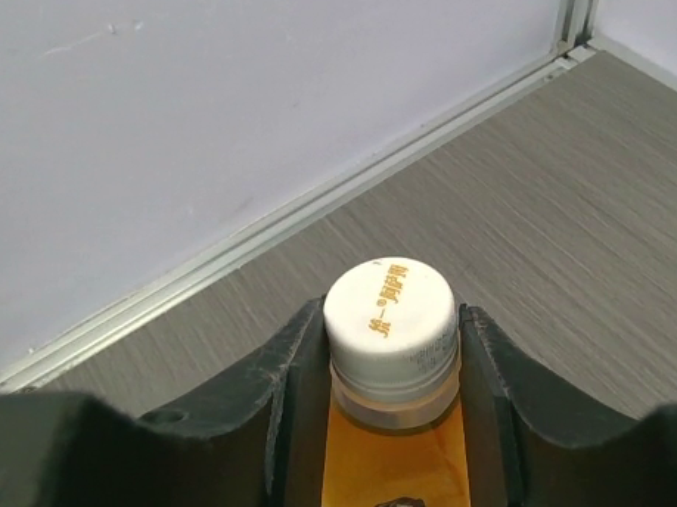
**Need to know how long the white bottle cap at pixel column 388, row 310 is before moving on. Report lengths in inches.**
About 1.5 in

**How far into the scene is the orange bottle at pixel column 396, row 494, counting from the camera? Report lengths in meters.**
About 0.138 m

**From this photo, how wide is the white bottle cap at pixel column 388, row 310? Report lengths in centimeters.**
About 2.7 cm

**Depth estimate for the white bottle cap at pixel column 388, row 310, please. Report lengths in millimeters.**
About 123 mm

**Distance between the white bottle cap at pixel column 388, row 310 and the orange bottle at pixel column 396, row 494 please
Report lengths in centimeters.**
About 4.8 cm

